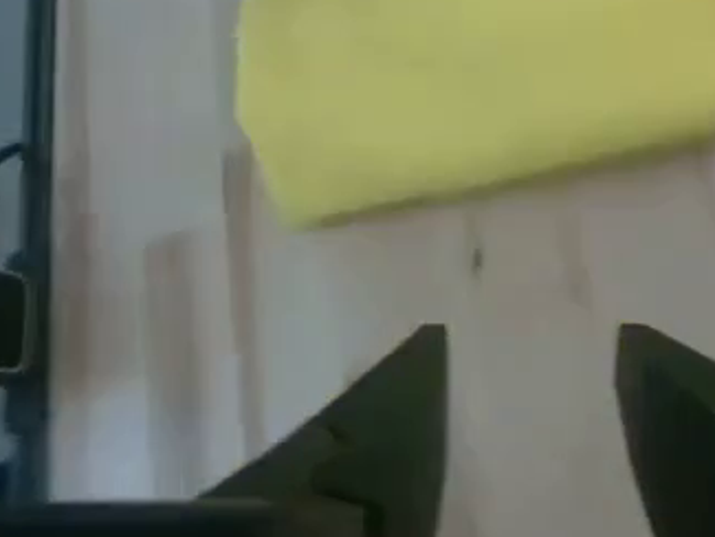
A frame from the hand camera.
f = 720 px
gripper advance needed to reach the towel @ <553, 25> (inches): 6
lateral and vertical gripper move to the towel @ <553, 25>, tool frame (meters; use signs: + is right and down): (0.02, -0.03)
